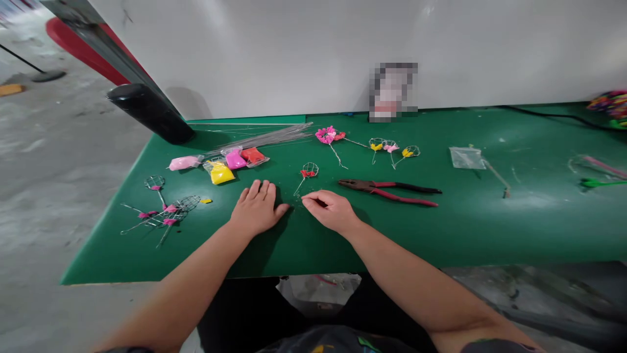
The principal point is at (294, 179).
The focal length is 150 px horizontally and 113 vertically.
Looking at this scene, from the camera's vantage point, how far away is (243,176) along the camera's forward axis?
37.9 centimetres

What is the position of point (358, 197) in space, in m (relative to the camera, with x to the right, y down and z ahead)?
(0.140, 0.053, 0.335)

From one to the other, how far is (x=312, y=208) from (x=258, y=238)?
0.122 m

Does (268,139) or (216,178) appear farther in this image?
(268,139)

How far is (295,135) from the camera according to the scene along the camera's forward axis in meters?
0.444

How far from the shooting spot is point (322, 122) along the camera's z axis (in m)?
0.474

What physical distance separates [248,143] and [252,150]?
0.204ft

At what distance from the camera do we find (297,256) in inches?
10.82

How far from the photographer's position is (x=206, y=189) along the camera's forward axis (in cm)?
36.3

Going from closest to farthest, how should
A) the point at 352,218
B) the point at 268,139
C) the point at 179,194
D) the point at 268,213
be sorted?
the point at 352,218
the point at 268,213
the point at 179,194
the point at 268,139

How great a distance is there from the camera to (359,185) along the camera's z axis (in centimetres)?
33.9

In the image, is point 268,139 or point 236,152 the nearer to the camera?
point 236,152

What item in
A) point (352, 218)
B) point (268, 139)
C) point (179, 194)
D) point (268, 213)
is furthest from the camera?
point (268, 139)

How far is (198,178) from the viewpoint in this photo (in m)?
0.383

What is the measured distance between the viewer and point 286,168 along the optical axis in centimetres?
38.3

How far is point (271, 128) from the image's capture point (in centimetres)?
46.3

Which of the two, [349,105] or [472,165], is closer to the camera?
[472,165]

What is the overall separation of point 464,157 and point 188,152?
710 mm

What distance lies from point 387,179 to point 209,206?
405mm

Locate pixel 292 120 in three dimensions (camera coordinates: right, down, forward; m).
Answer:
(-0.005, -0.243, 0.480)

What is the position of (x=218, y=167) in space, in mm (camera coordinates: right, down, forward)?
(-185, -39, 376)

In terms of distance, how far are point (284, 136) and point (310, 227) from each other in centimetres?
32.6

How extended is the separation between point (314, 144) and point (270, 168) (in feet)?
0.490
